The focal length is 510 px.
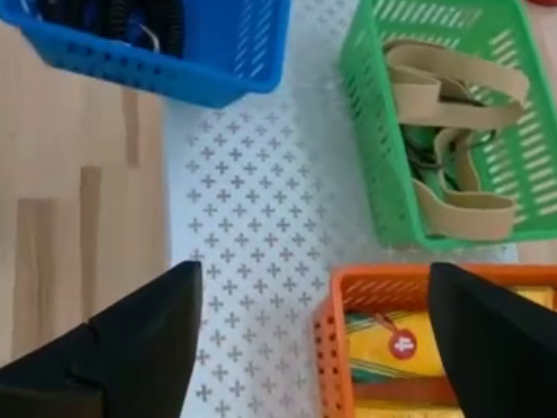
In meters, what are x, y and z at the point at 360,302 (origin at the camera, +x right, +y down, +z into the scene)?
(0.040, 0.045, 0.248)

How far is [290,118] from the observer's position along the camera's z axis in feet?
0.984

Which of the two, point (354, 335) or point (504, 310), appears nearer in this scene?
point (504, 310)

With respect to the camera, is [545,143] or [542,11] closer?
[545,143]

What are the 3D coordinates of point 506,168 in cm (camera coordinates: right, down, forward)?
(14.2, -2.6, 32.0)

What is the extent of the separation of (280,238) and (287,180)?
0.034m

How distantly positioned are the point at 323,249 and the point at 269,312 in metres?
0.047

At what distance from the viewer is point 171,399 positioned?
0.085 m

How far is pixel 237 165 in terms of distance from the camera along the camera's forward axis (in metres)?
0.279

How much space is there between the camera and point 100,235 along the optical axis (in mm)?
373

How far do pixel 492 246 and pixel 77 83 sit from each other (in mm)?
331

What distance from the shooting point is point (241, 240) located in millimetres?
265

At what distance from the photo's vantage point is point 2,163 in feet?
1.201

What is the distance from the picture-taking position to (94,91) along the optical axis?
0.406 metres

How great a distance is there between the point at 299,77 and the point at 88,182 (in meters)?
0.184

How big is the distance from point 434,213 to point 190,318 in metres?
0.172

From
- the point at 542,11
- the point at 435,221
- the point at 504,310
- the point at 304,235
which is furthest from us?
the point at 542,11

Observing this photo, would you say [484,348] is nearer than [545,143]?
Yes

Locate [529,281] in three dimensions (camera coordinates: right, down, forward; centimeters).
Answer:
(12.7, 3.6, 25.9)

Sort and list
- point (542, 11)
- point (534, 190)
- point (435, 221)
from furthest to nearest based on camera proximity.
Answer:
point (542, 11) → point (534, 190) → point (435, 221)

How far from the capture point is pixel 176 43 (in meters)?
0.240

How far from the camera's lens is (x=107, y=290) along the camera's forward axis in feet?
1.189

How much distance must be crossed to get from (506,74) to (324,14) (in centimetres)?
11.9
